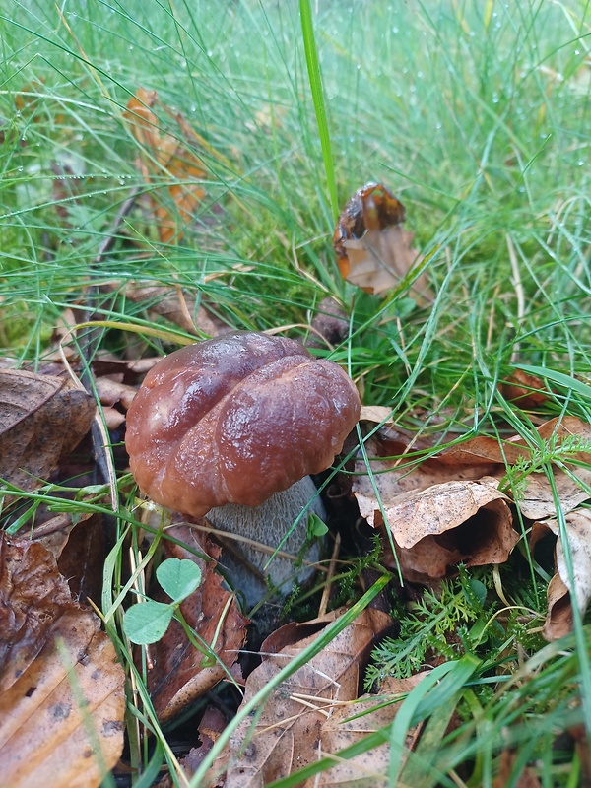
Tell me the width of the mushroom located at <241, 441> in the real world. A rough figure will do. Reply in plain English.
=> The mushroom located at <241, 441> has a width of 3 inches.
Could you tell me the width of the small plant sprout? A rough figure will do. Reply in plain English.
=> The estimated width of the small plant sprout is 1 inch.
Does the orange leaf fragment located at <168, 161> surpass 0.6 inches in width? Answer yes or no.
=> Yes.
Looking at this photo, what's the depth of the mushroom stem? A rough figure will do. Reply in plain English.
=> The camera is separated from the mushroom stem by 8 inches.
